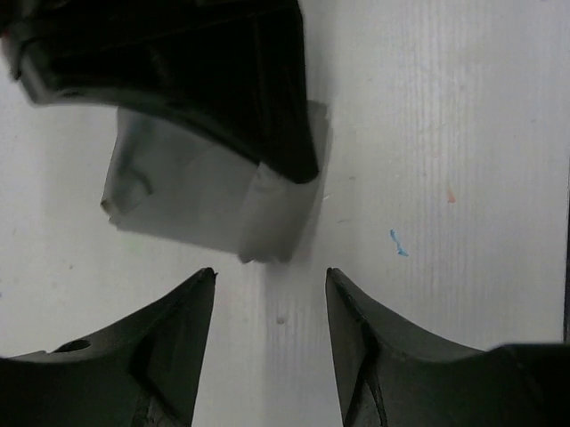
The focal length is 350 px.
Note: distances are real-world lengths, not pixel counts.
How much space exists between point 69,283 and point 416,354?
23.7 cm

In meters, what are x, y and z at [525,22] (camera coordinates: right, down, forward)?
(0.116, -0.096, 0.170)

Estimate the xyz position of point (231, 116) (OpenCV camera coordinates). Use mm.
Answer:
(-24, -40, 140)

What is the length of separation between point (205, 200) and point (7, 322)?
0.172 meters

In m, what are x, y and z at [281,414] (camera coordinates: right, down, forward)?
(-0.005, 0.119, 0.206)

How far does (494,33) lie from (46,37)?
7.55 inches

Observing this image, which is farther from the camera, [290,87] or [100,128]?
[100,128]

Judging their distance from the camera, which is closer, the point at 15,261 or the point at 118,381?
the point at 118,381

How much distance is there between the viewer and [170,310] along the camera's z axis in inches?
3.74

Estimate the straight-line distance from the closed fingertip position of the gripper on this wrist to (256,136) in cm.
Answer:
5.9

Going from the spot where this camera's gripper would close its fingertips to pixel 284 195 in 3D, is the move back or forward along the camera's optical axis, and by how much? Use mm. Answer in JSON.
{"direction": "forward", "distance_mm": 31}

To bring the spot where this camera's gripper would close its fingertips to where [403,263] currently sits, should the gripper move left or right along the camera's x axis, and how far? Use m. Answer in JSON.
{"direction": "right", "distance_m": 0.069}

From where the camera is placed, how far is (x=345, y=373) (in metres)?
0.105

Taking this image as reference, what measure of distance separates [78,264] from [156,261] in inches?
2.23

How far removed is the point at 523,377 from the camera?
0.109 ft

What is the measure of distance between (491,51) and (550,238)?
10.0cm

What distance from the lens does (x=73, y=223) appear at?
0.225 metres

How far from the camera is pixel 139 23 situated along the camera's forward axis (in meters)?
0.105

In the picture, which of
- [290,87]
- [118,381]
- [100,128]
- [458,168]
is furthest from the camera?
[100,128]

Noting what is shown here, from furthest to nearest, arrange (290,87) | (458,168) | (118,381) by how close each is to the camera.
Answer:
1. (458,168)
2. (290,87)
3. (118,381)

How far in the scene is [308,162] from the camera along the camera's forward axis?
17.5 centimetres

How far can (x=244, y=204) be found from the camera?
192mm

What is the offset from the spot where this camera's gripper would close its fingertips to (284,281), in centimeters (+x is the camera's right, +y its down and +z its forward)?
(0.5, 1.3, 5.2)

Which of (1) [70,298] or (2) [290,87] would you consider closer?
(2) [290,87]

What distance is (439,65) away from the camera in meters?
0.179

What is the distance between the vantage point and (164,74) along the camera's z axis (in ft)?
0.382
